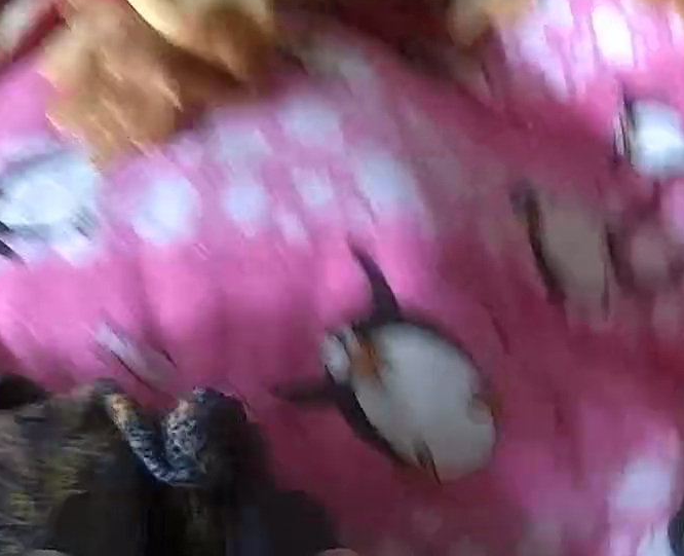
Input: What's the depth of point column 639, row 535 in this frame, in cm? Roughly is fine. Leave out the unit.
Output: 14
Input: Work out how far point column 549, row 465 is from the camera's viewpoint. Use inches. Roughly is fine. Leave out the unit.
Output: 6
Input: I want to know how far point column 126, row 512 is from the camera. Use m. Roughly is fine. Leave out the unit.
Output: 0.09
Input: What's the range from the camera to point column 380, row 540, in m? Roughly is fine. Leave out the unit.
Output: 0.14
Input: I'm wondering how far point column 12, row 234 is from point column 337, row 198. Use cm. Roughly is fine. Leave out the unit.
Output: 9
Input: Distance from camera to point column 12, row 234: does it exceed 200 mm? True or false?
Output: False.
